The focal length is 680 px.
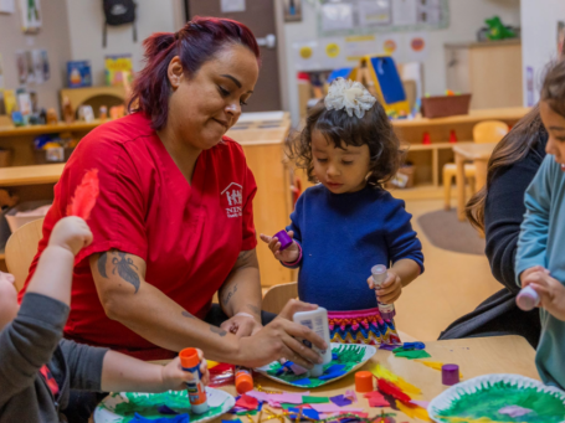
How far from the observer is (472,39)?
24.5ft

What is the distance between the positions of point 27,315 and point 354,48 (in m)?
6.93

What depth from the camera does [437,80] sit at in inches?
300

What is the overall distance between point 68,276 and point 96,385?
0.91ft

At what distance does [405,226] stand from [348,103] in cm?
34

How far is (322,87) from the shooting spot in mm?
7474

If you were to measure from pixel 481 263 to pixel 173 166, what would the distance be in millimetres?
3093

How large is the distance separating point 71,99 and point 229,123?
564 cm

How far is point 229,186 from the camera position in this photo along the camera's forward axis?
166 centimetres

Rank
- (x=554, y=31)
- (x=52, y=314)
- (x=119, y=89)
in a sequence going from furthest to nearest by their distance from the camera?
(x=119, y=89) > (x=554, y=31) > (x=52, y=314)

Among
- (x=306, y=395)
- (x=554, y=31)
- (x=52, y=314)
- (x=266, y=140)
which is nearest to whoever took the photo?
(x=52, y=314)

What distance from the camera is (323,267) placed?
1684 millimetres

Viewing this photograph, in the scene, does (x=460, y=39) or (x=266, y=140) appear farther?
(x=460, y=39)

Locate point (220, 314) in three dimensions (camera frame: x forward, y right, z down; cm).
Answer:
(173, -16, 26)

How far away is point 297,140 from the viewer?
188cm

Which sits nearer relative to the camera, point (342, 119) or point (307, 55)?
point (342, 119)

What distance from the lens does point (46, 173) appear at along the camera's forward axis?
3116mm

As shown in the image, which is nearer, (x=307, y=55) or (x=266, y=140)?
(x=266, y=140)

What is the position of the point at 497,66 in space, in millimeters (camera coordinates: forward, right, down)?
(6996, 2211, -1496)

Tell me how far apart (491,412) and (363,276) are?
60 cm

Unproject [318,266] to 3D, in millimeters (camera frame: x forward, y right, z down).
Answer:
(1693, 90, 136)

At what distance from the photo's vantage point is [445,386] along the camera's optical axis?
1.22 m

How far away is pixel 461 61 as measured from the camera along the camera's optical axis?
7.27m
